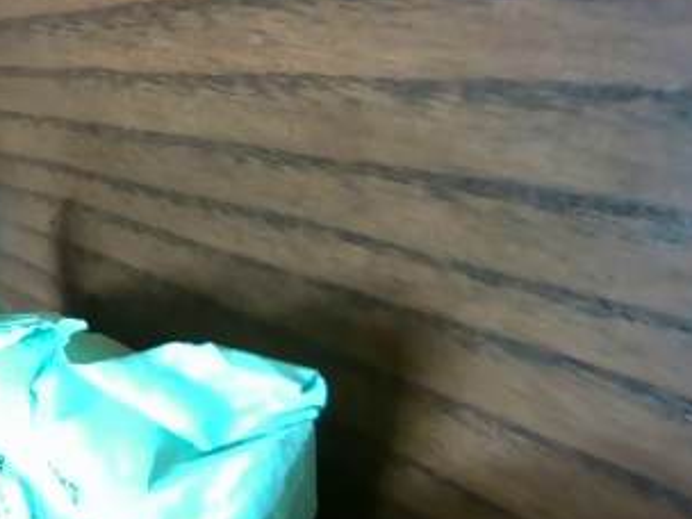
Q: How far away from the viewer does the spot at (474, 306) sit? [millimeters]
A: 72 mm
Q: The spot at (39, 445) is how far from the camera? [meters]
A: 0.077 m
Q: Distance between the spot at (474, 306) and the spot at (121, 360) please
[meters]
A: 0.037 m
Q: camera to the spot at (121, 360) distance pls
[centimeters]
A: 7.8 cm
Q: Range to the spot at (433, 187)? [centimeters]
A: 7.3 cm
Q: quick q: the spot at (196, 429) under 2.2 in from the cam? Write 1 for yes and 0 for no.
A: 0
